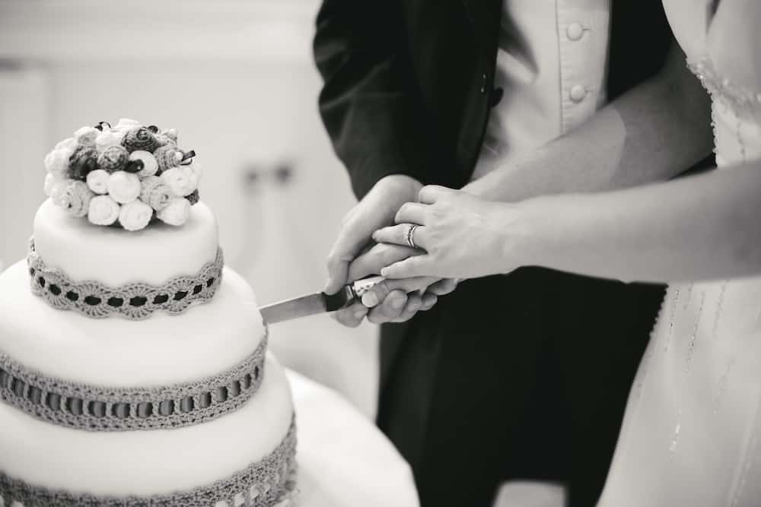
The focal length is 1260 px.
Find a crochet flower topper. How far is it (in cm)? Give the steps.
Pixel: (122, 175)
Edges: (45, 168), (197, 182)
Apparent span = √((197 - 45)² + (182 - 168)²) = 153 px
True span ≈ 11.8 cm
Distance = focal length × true span / apparent span = 1260 × 11.8 / 153 = 97.2 cm
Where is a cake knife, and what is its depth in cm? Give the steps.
Pixel: (318, 301)
Edges: (263, 316), (383, 278)
Apparent span = √((383 - 263)² + (316 - 278)²) = 126 px
True span ≈ 11.1 cm
Distance = focal length × true span / apparent span = 1260 × 11.1 / 126 = 111.0 cm
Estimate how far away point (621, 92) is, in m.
1.164
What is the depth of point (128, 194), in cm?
95.5
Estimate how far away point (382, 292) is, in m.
1.102
